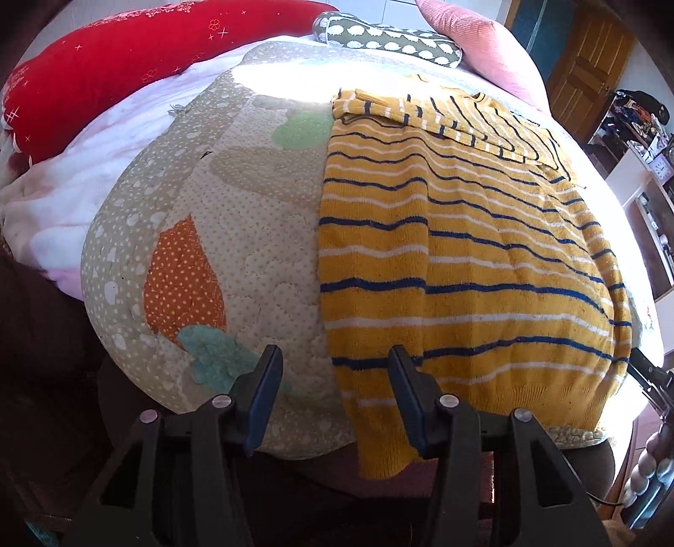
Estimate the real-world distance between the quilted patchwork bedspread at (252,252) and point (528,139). 392 millimeters.
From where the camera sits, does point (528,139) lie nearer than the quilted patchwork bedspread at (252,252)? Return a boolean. False
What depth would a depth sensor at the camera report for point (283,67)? 341 millimeters.
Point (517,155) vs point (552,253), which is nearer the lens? Point (552,253).
